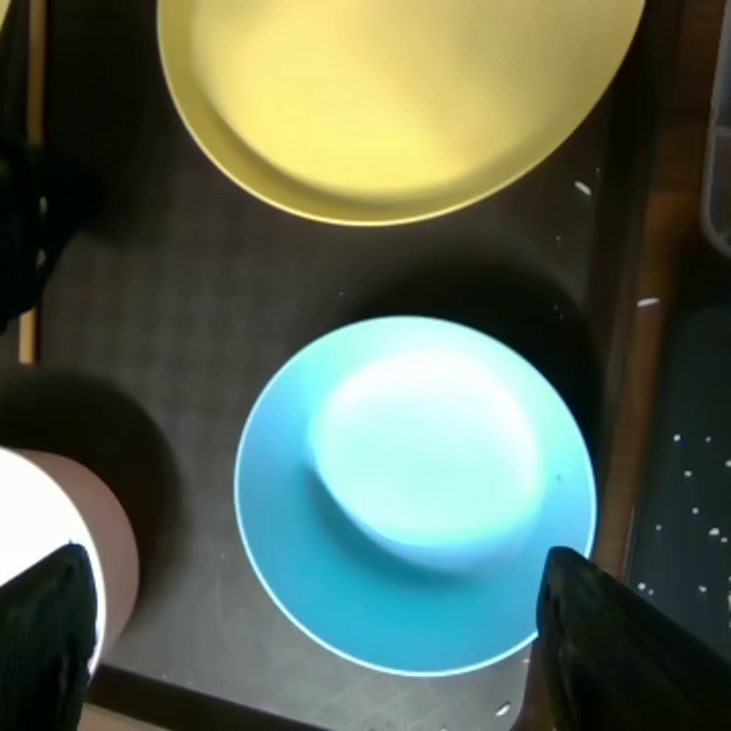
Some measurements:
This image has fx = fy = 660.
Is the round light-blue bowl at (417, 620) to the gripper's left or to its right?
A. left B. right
B. right
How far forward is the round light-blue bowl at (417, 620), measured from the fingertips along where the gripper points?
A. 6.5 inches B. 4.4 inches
B. 4.4 inches
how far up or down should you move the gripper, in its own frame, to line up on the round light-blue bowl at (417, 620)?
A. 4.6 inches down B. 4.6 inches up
A. 4.6 inches down
